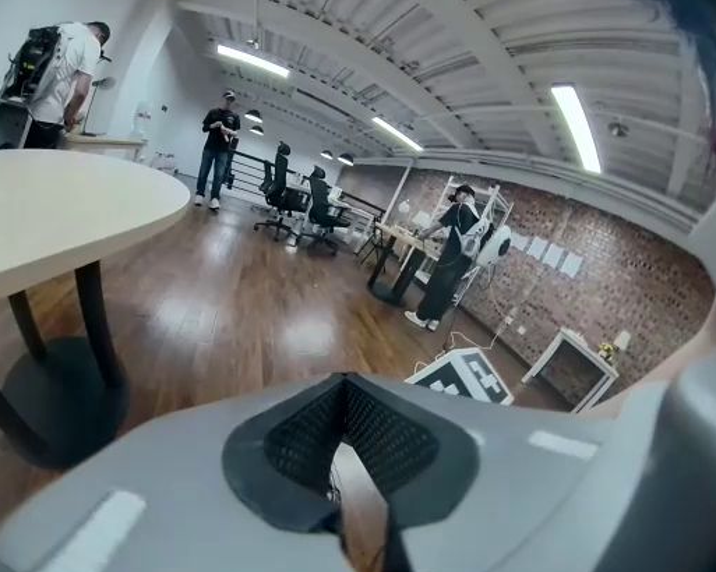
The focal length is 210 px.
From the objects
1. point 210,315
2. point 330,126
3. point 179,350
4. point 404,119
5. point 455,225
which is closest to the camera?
point 179,350

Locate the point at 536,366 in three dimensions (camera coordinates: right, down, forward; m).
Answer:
(2.024, 0.923, 1.914)

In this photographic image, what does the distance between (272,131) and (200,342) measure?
558.8 centimetres

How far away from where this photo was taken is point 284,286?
1.649 metres

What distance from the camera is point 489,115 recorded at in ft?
7.271

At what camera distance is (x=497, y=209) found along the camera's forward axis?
9.649 ft

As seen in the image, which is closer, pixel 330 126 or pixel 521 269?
pixel 521 269

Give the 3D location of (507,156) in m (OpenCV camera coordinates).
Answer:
(2.224, -1.873, 2.426)

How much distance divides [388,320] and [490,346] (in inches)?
63.06

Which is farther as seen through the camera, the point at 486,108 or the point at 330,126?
the point at 330,126

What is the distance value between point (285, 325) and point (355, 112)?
14.680 ft

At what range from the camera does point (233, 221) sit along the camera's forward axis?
248.9 cm

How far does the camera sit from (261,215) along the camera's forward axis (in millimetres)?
3295

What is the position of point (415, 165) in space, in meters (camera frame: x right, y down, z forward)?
(1.400, -2.893, 4.529)

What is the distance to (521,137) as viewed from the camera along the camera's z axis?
227.8 centimetres

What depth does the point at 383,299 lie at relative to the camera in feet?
7.471

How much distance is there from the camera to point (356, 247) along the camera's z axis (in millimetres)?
3870

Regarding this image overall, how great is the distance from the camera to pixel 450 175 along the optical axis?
3.797 meters

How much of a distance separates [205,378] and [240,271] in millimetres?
1028

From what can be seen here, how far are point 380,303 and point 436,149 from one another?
3320 mm

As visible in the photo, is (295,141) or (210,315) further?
(295,141)

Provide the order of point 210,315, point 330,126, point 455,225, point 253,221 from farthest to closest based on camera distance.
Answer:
point 330,126, point 253,221, point 455,225, point 210,315

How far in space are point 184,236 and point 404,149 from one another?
4877 millimetres
